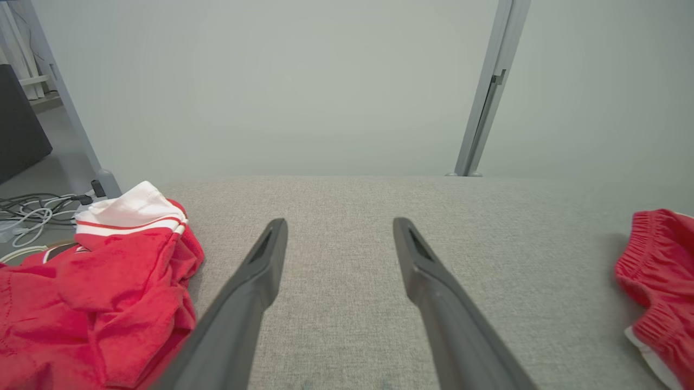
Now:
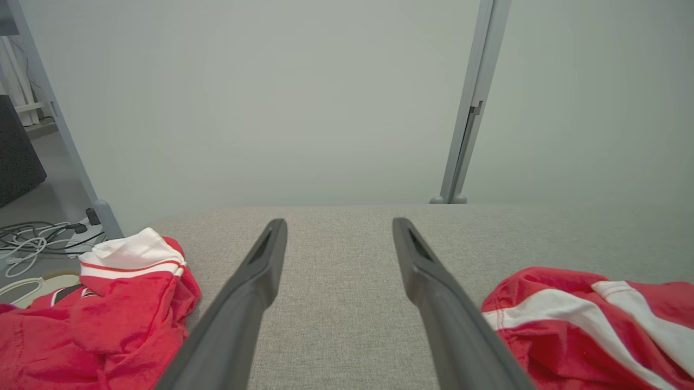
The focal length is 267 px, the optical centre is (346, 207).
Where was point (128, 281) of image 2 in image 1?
[123, 237]
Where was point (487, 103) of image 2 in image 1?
[509, 73]
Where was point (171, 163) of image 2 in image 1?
[175, 131]
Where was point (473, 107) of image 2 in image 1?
[495, 76]
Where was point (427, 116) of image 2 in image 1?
[445, 85]
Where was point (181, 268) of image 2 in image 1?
[182, 226]
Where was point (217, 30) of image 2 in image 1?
out of view
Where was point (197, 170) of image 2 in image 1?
[201, 140]
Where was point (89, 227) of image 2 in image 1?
[94, 199]
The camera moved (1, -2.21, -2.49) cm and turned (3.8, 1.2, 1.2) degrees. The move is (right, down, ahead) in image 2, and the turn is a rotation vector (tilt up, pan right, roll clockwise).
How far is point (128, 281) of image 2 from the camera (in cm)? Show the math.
Same point in image 1: (123, 237)
Lens distortion: too large to triangulate
Depth: about 21.3 cm
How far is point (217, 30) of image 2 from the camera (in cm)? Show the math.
Same point in image 1: out of view, so can't triangulate
Depth: about 54.1 cm
